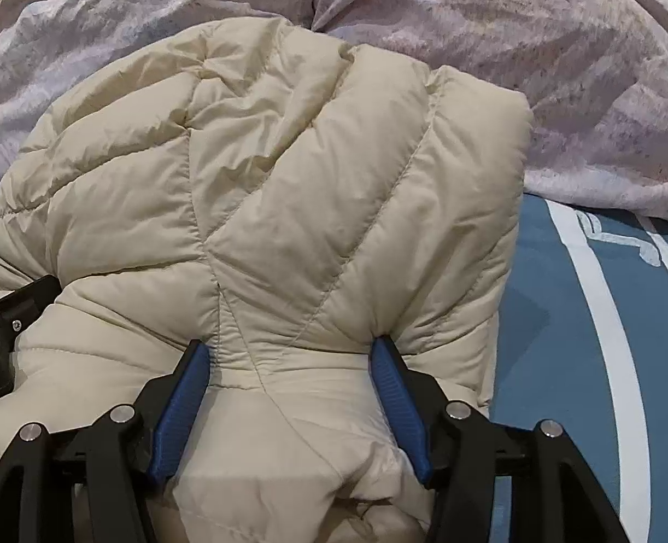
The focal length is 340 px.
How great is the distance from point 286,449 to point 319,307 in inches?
1.89

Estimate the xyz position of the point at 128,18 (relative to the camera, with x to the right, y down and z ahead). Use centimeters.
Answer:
(-19.8, -25.8, 22.0)

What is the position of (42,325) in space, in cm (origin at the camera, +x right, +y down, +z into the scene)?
(-11.6, 2.3, 9.7)

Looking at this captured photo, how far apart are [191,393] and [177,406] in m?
0.01

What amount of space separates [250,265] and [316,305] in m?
0.03

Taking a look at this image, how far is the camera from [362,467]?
7.4cm

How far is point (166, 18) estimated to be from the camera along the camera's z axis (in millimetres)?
221

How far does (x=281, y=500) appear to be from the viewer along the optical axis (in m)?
0.07

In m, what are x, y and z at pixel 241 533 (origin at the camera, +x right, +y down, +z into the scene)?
(-0.019, 0.063, 0.060)

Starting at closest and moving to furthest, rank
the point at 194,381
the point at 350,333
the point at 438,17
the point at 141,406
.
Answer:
the point at 141,406 < the point at 194,381 < the point at 350,333 < the point at 438,17

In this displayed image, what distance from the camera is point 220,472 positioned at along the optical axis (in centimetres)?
7.0

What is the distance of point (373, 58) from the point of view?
0.11 m

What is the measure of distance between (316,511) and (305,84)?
0.449ft

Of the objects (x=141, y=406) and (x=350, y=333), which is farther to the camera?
(x=350, y=333)

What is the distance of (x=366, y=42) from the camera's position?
0.780ft

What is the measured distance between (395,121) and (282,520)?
0.394 feet

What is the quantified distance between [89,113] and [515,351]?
255mm

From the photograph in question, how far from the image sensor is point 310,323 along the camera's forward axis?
11.2 cm

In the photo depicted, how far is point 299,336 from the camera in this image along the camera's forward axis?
0.11 metres

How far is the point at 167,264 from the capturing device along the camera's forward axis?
0.364ft

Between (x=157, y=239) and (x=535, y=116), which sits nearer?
(x=157, y=239)

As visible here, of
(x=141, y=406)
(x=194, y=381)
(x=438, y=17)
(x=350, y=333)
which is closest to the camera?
(x=141, y=406)

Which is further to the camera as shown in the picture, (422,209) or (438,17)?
(438,17)
